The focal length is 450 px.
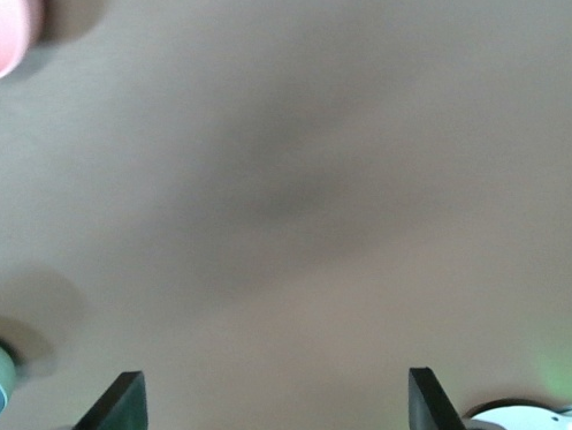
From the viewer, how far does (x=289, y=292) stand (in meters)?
0.496

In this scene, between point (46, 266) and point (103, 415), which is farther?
point (46, 266)

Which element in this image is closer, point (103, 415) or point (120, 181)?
point (103, 415)

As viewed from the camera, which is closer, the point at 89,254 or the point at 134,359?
the point at 89,254

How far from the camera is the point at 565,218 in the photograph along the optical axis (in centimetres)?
39.7

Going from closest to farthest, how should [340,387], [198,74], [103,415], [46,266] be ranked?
[103,415] < [198,74] < [46,266] < [340,387]

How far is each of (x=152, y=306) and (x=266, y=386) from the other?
0.627 feet

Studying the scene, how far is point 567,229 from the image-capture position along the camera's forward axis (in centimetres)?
40.3

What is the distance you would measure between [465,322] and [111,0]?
461mm

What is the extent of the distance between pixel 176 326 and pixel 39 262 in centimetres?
17.3

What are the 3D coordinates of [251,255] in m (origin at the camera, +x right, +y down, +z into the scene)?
(-0.036, 0.042, 0.473)

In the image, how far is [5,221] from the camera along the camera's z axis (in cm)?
49.3

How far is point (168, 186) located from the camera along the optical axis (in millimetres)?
438

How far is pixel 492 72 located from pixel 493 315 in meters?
0.270

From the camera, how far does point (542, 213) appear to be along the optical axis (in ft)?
1.304

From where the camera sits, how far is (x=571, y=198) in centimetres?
38.5

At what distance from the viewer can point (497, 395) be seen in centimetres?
55.2

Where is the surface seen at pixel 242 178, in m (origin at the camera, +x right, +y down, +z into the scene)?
(-0.041, -0.035, 0.421)

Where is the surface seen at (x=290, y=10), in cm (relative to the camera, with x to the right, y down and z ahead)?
(0.4, -15.3, 33.3)

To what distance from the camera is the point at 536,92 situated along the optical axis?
0.338m

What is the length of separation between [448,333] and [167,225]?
33.4 centimetres

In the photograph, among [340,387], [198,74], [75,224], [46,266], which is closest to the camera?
[198,74]

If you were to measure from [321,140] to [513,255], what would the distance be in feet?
0.735
